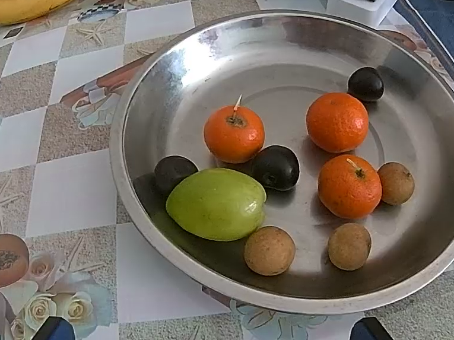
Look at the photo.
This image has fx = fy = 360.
Query: Would you advise leaving a bigger empty area for the brown round fruit seen at <269, 248> than for the steel bowl seen at <278, 60> on a desk?
a. no b. yes
Result: a. no
Query: If only a small patch of counter is free, is the green fruit seen at <219, 205> the worse one to put there rather than the steel bowl seen at <278, 60>?
a. no b. yes
Result: a. no
